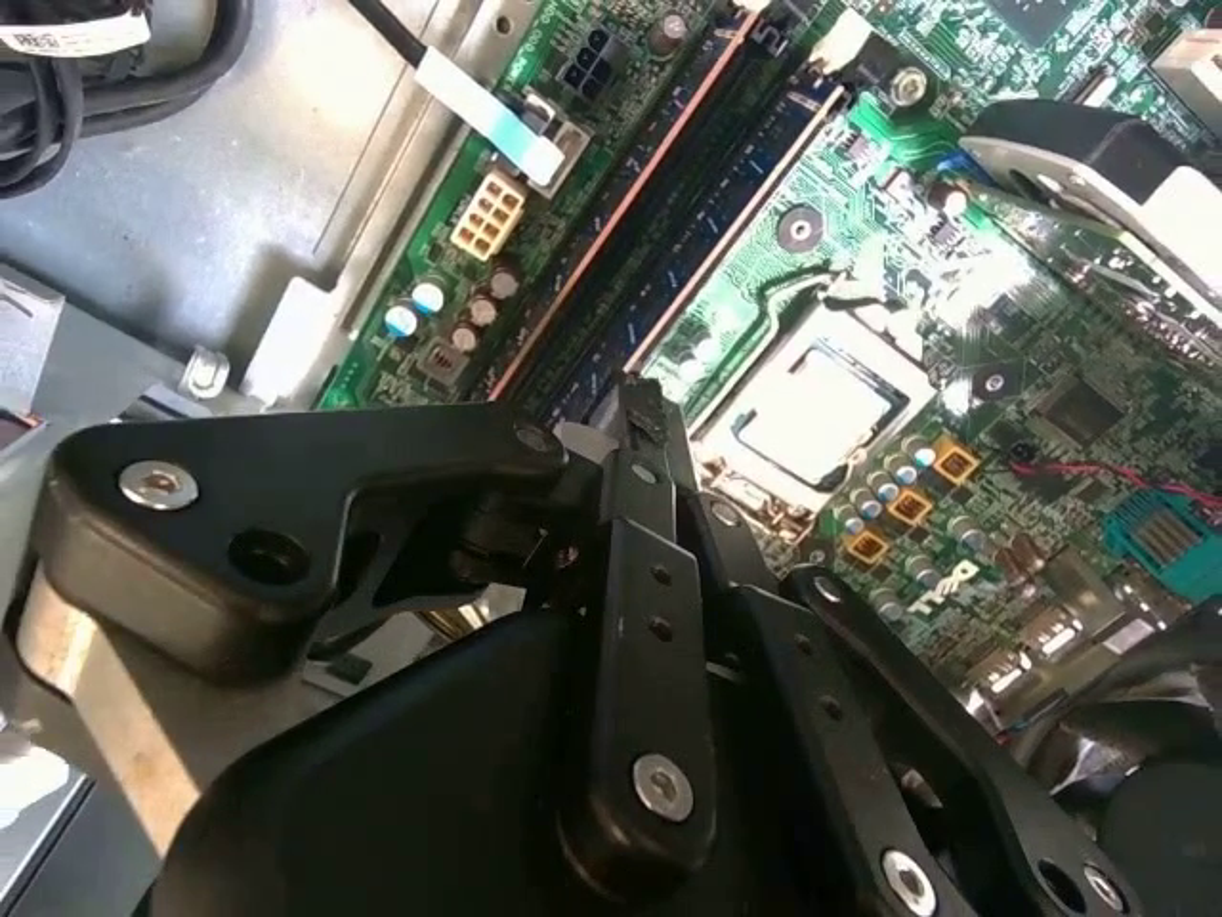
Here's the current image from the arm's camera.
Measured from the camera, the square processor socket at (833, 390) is 21.0 centimetres away.
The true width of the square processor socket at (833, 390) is 5.5 centimetres.
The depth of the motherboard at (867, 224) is 19.1 centimetres.
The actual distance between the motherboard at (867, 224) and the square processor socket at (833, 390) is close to 4.5 centimetres.
